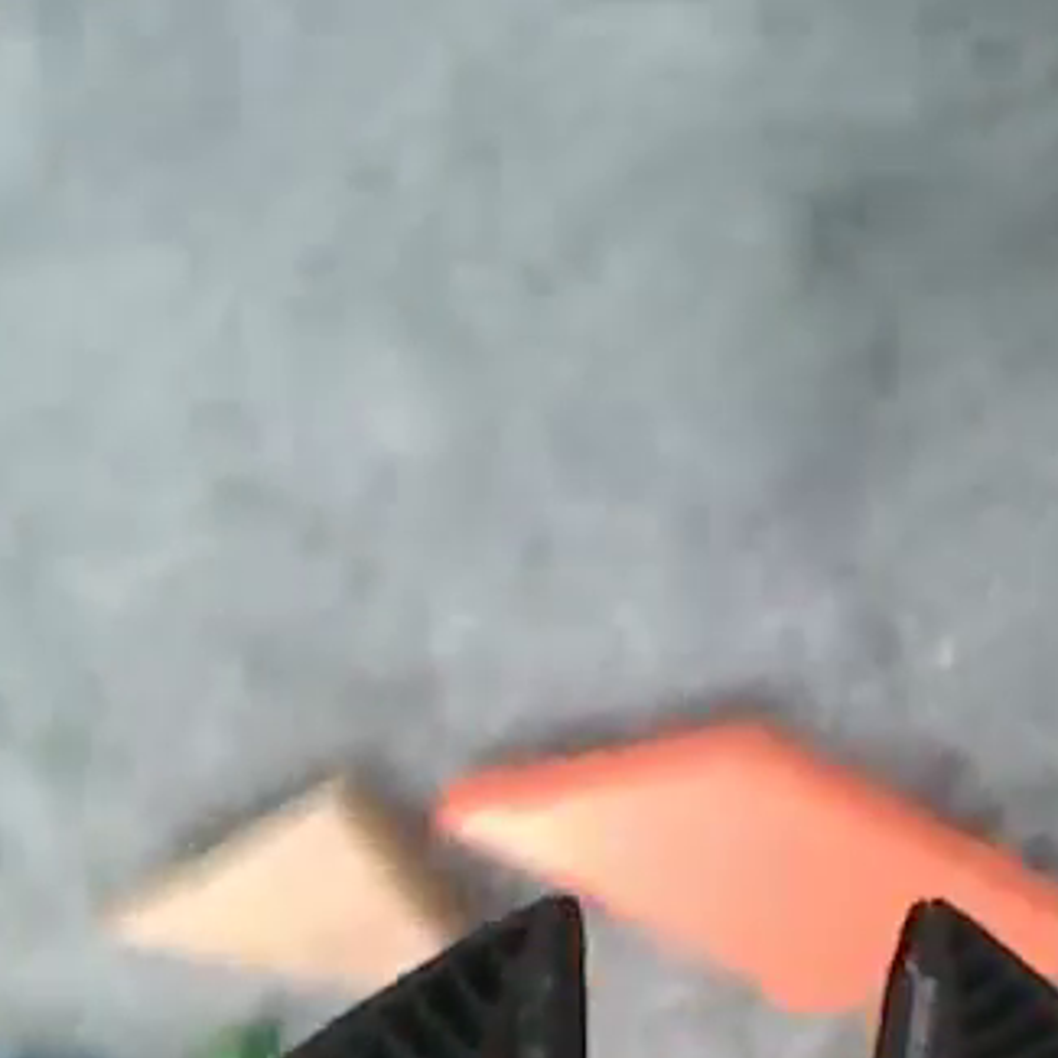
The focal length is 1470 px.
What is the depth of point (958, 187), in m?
0.130
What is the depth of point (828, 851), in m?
0.160
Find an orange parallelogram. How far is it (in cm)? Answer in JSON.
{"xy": [747, 851], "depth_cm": 16.1}
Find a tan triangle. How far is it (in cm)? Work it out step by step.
Position in the image: (320, 893)
Endpoints: (235, 834), (324, 982)
Apparent size = √((324 − 235)² + (982 − 834)²) = 173 px
Actual size ≈ 2.1 cm
Distance = focal length × actual size ÷ apparent size = 1470 × 2.1 ÷ 173 = 17.8 cm
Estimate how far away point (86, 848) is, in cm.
17.4
